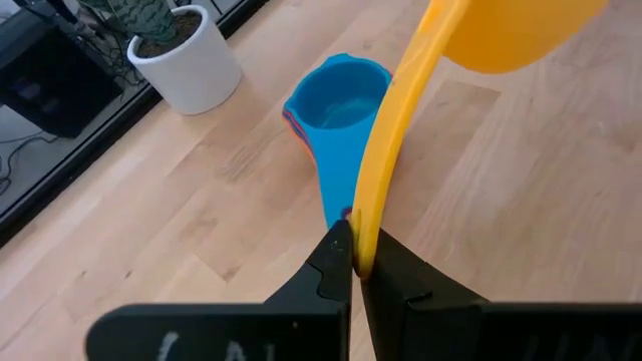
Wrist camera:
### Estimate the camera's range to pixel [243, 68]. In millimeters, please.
402 mm

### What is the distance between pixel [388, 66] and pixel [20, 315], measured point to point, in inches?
16.3 in

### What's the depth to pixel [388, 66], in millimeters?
332 mm

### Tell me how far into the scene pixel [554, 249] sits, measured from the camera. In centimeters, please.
20.0 cm

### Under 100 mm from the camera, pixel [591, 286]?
nope

